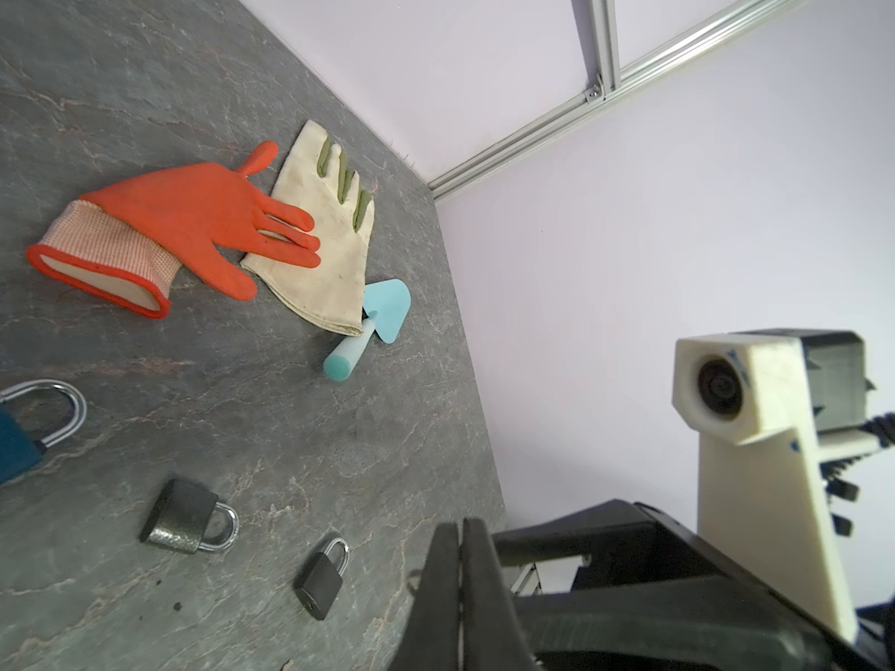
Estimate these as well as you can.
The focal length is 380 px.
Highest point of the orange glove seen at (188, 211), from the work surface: 33 millimetres.
